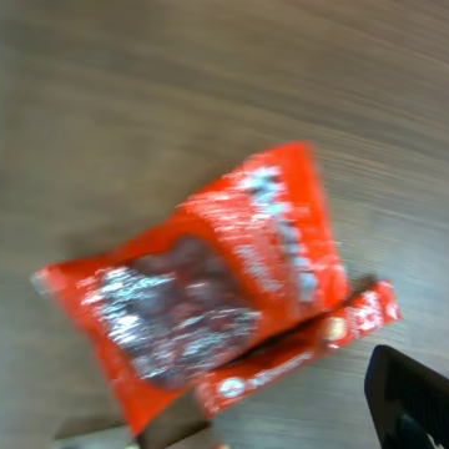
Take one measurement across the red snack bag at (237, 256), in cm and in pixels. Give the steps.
Real span ≈ 15.3 cm
Opposite edges: (95, 347), (323, 202)
Span in the image = √((323 − 95)² + (347 − 202)²) = 270 px
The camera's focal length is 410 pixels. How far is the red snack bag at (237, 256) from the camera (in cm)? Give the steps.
Depth = focal length × real span / span in the image = 410 × 15.3 / 270 = 23.2 cm
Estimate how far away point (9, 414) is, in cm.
24.1
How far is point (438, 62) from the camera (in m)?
0.279
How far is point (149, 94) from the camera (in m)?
0.238
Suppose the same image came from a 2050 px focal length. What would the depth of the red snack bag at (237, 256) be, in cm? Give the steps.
Depth = focal length × real span / span in the image = 2050 × 15.3 / 270 = 116.2 cm
